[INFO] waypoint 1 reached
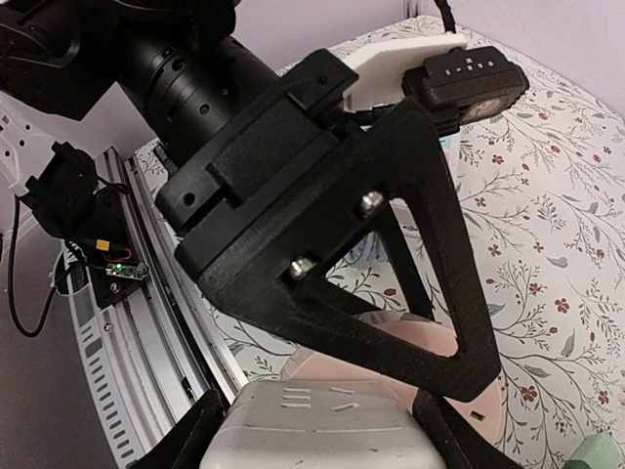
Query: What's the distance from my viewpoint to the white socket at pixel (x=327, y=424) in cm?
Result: 7.1 centimetres
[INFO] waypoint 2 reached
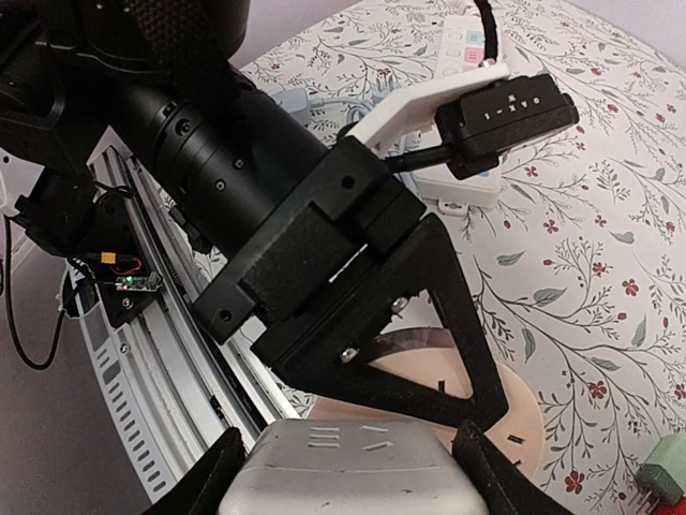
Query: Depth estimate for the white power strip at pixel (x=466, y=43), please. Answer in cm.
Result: 37.7 centimetres
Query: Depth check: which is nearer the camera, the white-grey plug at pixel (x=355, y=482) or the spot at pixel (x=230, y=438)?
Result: the white-grey plug at pixel (x=355, y=482)
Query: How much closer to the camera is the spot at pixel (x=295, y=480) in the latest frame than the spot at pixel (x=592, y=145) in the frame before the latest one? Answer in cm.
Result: 30.2 centimetres
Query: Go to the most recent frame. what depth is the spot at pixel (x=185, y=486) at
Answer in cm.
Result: 6.1 centimetres
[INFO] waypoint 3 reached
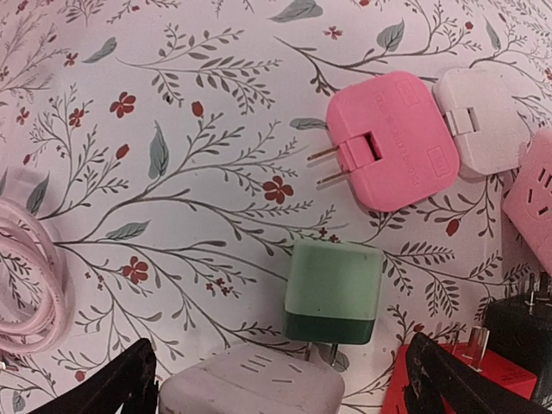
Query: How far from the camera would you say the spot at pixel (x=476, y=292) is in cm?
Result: 14.5 centimetres
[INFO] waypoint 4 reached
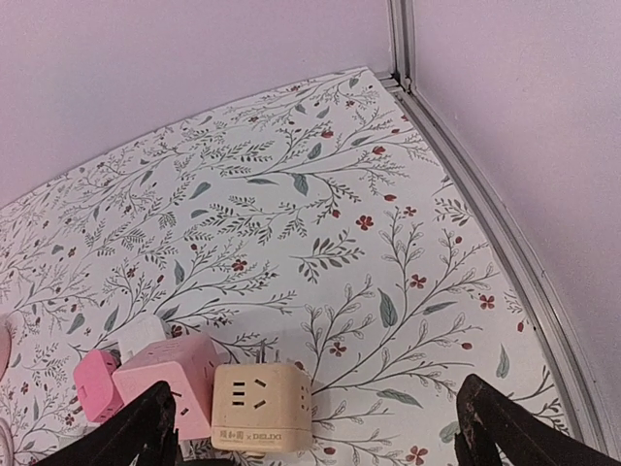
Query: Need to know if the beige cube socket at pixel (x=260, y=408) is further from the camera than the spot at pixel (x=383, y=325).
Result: no
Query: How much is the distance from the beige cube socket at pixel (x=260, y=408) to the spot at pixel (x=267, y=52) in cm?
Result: 47.7 centimetres
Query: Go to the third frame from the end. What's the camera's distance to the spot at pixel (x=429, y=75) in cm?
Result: 40.4 centimetres
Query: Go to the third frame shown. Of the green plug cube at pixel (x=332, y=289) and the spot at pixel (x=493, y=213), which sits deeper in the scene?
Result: the spot at pixel (x=493, y=213)
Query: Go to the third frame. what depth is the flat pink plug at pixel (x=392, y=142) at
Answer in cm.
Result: 13.1 centimetres
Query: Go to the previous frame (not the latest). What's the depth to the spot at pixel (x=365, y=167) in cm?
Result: 13.4 centimetres
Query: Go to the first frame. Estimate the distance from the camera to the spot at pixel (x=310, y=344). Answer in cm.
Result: 7.6 centimetres
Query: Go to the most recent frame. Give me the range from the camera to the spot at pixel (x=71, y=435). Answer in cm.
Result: 22.9 centimetres
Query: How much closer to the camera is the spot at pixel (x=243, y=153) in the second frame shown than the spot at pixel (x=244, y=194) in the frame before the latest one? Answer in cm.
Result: 3.7 centimetres
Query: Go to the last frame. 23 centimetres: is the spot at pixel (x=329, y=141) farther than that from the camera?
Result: yes
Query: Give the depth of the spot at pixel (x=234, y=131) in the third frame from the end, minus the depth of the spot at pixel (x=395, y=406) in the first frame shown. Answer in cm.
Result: 2.7 centimetres
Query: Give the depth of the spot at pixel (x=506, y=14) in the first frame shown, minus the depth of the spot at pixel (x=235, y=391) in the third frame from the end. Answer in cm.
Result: 20.0 centimetres
